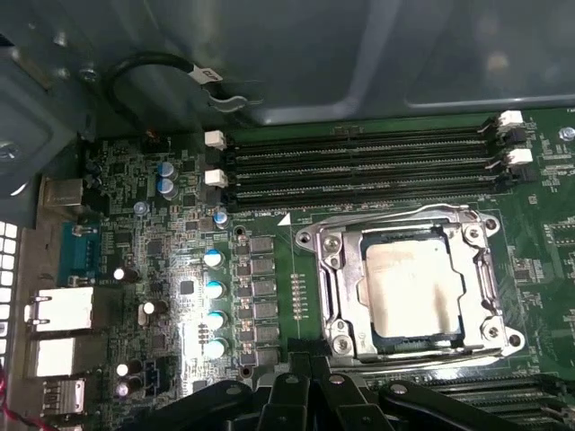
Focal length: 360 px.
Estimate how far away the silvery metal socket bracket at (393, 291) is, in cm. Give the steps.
Actual span ≈ 8.4 cm
Edges: (321, 300), (495, 279)
Span in the image = √((495 - 321)² + (300 - 279)²) = 175 px
Depth = focal length × actual span / span in the image = 360 × 8.4 / 175 = 17.3 cm
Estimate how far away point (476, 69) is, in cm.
16.2
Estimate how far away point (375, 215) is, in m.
0.179
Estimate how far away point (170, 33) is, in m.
0.132
